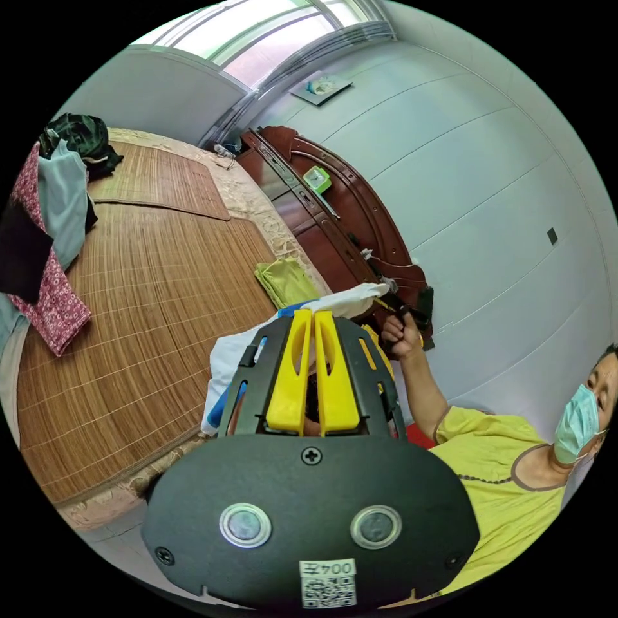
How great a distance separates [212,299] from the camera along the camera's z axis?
54.2cm

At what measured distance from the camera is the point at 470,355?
3.432 feet

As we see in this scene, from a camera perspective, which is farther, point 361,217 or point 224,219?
point 361,217

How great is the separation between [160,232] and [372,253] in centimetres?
120.2

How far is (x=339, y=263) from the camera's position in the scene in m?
1.114

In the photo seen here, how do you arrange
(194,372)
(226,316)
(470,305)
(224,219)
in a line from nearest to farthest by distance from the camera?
(194,372) < (226,316) < (224,219) < (470,305)

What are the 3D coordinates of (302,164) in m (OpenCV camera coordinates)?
(-0.087, -1.289, 1.254)

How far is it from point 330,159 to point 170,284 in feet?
4.894

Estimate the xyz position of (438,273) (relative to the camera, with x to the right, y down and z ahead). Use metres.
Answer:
(0.880, -0.278, 1.078)

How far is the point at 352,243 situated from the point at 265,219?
597 mm

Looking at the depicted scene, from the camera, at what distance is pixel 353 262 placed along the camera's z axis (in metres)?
1.098

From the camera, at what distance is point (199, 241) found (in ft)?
1.984

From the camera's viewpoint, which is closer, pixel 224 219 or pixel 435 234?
pixel 224 219

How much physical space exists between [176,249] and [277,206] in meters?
0.908

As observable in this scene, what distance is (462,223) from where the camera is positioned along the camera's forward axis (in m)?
0.917

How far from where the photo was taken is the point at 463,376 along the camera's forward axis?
1089mm

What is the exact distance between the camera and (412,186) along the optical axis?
1015 mm

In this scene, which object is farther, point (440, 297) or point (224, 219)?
point (440, 297)

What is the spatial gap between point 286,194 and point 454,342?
1674 millimetres

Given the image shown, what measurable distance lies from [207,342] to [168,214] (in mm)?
555

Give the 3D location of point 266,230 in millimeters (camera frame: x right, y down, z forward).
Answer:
(-297, -526, 1062)

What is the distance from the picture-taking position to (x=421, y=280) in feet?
3.544

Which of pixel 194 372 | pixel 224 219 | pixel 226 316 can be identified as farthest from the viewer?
pixel 224 219
